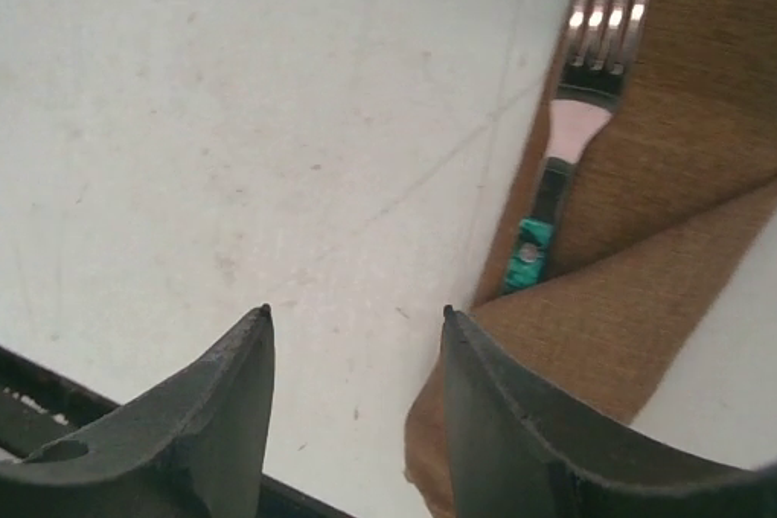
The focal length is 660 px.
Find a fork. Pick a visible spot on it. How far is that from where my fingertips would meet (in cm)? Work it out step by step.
Where the fingertips would meet: at (356, 318), depth ≈ 14.9 cm
Fork: at (607, 22), depth ≈ 22.9 cm
Forward = object depth − fingertip depth = 22.9 − 14.9 = 8.0 cm
Right of the fingertips ≈ 8.7 cm
Down from the fingertips ≈ -9.5 cm
Distance = √(forward² + right² + down²) = √(8.0² + 8.7² + (-9.5)²) = 15.2 cm
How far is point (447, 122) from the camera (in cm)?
27.0
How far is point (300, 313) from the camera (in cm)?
31.8
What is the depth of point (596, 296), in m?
0.229
